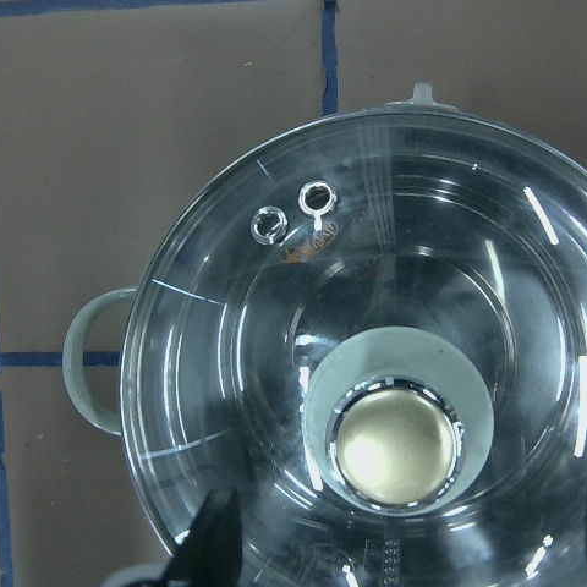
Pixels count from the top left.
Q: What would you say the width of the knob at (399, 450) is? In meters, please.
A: 0.04 m
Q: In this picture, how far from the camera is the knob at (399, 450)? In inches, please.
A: 7 in
